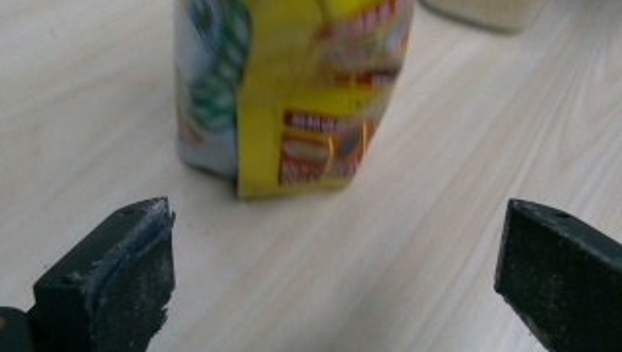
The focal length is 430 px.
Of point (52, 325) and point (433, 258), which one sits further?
point (433, 258)

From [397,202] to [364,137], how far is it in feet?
0.125

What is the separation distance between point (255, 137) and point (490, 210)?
107 mm

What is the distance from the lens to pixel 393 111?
208mm

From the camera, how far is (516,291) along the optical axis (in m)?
0.093

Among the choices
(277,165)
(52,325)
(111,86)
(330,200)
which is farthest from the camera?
(111,86)

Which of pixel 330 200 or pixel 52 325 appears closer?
pixel 52 325

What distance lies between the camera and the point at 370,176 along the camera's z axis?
0.601 feet

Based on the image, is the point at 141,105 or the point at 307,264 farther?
the point at 141,105

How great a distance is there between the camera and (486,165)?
0.196 meters

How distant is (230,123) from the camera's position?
0.131 metres

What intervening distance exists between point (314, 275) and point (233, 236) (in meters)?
0.034

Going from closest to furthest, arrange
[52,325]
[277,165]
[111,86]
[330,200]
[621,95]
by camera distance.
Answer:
1. [52,325]
2. [277,165]
3. [330,200]
4. [111,86]
5. [621,95]

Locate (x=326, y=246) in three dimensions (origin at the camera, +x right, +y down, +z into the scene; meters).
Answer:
(0.006, 0.027, 0.162)

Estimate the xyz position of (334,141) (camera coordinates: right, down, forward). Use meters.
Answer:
(0.008, -0.012, 0.146)

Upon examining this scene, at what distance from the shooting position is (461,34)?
250mm

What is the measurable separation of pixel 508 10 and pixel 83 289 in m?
0.255

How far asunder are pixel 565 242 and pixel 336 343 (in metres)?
0.085

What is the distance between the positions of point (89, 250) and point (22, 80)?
0.527ft

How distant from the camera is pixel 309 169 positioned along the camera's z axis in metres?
0.155

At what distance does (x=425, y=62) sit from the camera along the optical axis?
0.762 ft

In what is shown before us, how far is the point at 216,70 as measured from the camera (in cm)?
11.2

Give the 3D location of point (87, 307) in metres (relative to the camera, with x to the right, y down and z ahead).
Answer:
(-0.033, 0.020, 0.062)
